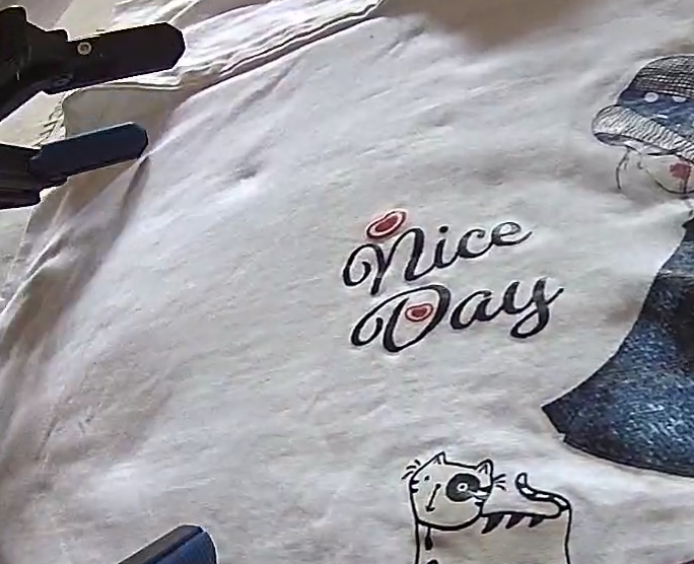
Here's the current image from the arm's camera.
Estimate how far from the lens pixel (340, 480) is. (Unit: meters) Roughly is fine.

Approximately 0.21 metres

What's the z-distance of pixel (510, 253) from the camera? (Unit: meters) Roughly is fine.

Approximately 0.23 metres

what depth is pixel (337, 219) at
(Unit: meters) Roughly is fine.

Approximately 0.27 metres

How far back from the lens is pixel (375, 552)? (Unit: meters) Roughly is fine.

Approximately 0.19 metres

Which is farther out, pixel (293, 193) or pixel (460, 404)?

Pixel (293, 193)

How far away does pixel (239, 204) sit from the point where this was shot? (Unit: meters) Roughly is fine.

Approximately 0.31 metres

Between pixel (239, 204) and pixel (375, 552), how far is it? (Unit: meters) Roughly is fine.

Approximately 0.17 metres

